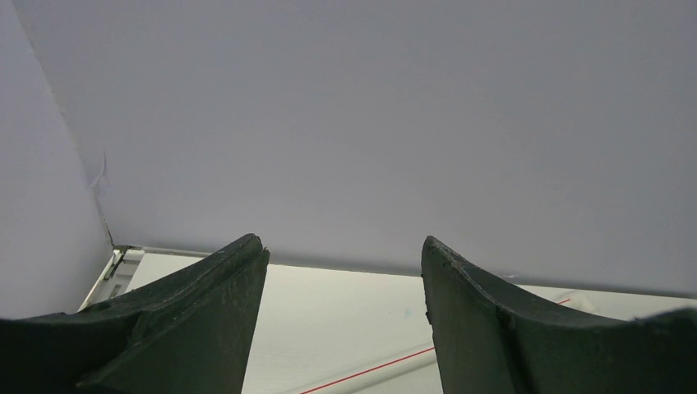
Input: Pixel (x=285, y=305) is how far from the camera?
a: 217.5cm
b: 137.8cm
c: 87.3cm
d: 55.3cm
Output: d
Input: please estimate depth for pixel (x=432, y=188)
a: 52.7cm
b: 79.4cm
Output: a
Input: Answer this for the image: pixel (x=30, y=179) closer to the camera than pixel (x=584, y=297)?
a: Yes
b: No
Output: a
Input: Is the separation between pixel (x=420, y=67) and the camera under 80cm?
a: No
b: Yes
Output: b
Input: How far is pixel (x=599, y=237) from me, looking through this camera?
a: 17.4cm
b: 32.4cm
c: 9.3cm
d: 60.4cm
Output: d
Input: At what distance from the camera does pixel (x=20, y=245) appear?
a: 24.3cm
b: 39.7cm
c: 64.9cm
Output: b
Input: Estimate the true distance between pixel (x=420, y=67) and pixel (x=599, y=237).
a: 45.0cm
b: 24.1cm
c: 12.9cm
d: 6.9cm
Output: a
